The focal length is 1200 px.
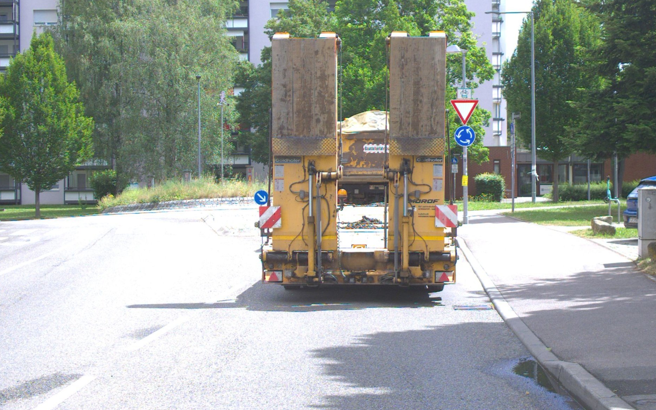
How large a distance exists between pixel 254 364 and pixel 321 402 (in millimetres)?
1929

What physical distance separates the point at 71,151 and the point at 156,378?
208 ft

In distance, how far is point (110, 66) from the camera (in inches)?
3107

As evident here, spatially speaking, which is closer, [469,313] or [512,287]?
[469,313]

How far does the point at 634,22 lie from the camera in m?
38.0

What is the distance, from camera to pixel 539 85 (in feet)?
172

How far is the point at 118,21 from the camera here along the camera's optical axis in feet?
260

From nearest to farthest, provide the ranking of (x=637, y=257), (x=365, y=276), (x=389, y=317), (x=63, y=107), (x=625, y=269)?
(x=389, y=317), (x=365, y=276), (x=625, y=269), (x=637, y=257), (x=63, y=107)

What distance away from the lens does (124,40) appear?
258 ft

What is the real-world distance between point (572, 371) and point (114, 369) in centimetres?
372

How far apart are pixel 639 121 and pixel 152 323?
28.5 meters

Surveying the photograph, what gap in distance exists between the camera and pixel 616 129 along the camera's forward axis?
38.7 metres

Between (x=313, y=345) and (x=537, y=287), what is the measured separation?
6528 millimetres

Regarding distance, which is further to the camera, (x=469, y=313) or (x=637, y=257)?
(x=637, y=257)

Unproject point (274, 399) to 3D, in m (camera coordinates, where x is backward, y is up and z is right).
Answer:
(-8.88, -1.43, -0.40)

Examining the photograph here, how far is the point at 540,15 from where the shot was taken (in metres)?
54.1

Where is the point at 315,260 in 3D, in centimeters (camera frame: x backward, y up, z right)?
(-1513, -70, -16)

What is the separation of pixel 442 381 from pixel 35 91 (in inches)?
2484

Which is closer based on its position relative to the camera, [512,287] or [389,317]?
[389,317]

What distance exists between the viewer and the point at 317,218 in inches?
592

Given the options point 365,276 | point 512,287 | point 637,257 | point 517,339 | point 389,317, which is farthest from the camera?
point 637,257

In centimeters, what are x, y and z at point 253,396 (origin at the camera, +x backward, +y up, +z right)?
(-900, -143, -56)

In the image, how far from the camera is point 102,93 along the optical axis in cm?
7915
